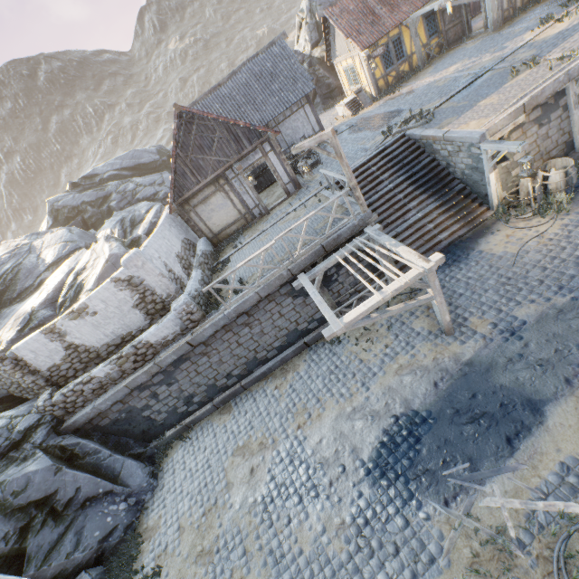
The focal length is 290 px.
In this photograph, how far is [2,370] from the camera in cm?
1040

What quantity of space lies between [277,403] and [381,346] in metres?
4.30

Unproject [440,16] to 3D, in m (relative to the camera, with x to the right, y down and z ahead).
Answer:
(9.34, -16.92, 17.95)

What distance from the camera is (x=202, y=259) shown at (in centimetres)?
1334

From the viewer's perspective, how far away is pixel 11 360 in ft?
34.0

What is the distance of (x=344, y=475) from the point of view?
7863mm

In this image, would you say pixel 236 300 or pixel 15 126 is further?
pixel 15 126

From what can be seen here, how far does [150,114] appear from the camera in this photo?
68.9 metres

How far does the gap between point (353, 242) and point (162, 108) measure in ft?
268

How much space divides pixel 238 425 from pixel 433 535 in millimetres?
6888

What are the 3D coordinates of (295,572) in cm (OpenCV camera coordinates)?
(14, 680, 696)

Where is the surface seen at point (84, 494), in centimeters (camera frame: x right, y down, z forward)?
(-701, 701, 991)

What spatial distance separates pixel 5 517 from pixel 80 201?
83.6 feet

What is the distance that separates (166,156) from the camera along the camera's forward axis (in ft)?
99.7

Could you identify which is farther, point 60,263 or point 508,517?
point 60,263

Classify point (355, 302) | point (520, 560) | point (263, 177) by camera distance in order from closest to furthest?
point (520, 560)
point (355, 302)
point (263, 177)

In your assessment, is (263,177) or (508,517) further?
(263,177)

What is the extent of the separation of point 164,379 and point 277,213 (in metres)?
9.08

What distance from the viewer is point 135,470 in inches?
427

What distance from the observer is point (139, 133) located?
6738cm

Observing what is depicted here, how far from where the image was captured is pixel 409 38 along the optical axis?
18297mm

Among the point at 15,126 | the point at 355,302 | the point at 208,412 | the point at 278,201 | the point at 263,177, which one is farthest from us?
the point at 15,126

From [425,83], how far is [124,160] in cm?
2820
